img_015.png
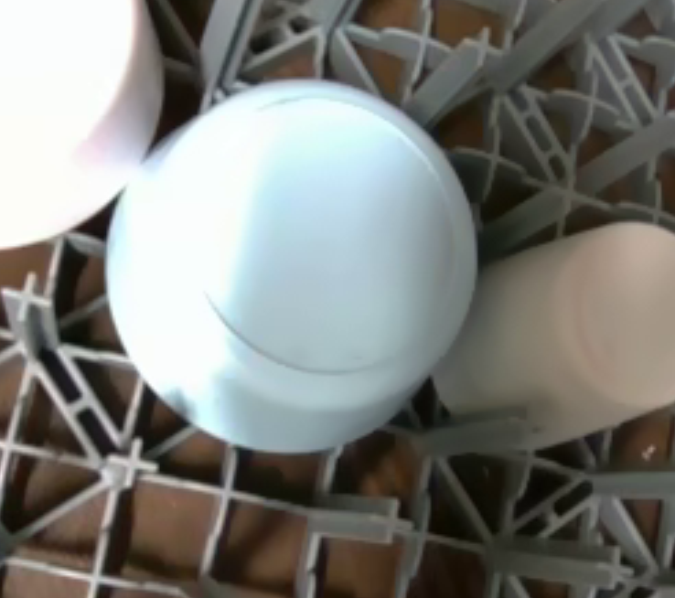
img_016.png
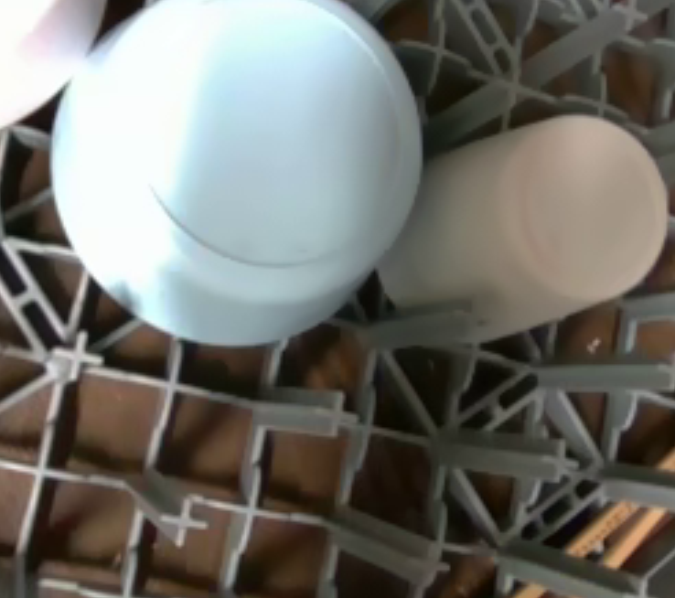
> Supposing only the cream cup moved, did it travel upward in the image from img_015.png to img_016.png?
Yes
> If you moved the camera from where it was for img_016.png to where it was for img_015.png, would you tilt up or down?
Up
